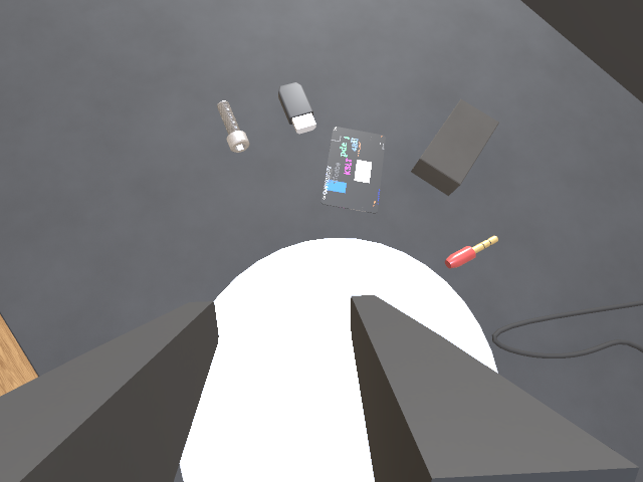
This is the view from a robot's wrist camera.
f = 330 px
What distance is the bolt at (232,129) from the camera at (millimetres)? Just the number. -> 310
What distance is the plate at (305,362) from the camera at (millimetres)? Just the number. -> 266
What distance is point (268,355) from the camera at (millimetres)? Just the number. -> 265
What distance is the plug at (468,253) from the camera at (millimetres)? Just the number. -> 295
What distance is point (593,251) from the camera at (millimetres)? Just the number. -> 320
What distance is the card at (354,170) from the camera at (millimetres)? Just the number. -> 323
